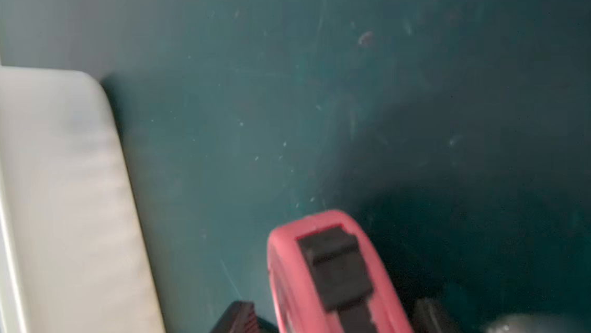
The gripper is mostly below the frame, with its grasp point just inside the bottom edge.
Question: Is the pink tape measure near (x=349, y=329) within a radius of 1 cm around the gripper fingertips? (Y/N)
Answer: N.

